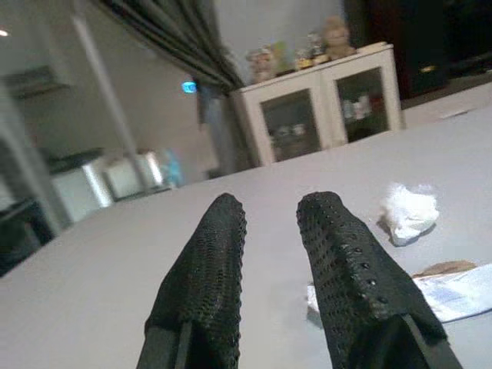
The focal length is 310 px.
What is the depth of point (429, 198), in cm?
30.5
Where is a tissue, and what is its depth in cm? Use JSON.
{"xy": [410, 213], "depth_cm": 29.3}
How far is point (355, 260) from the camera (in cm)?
6.4
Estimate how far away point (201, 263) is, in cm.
6.6
